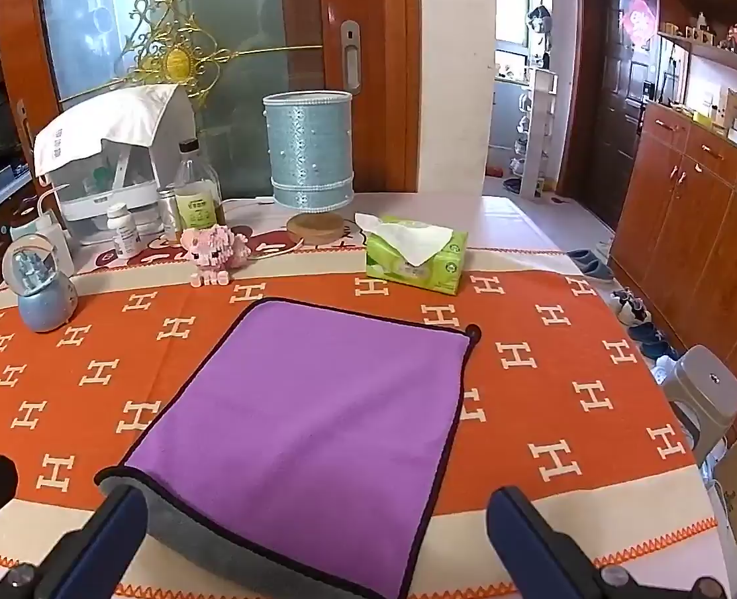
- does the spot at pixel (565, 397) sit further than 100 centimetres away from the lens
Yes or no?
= No
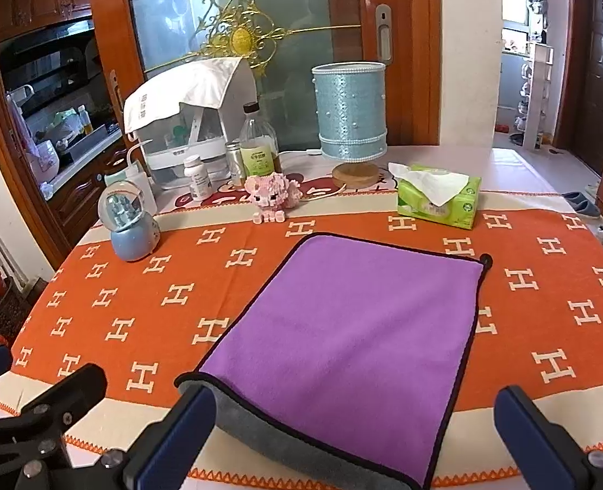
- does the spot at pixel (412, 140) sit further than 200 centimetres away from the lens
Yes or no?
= No
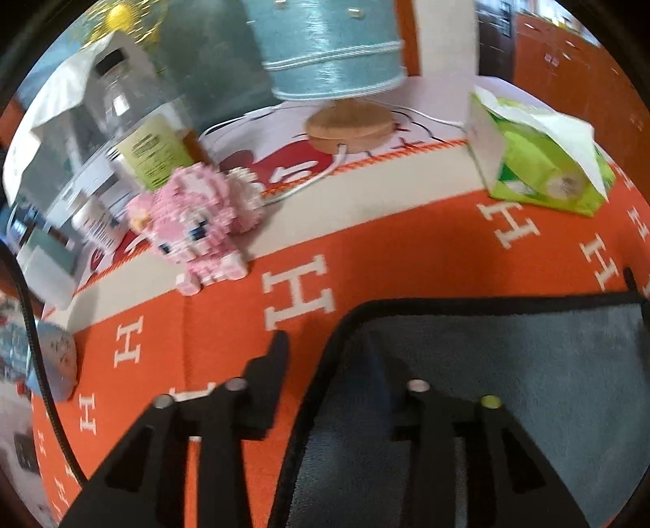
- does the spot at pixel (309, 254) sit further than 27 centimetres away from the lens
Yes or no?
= No
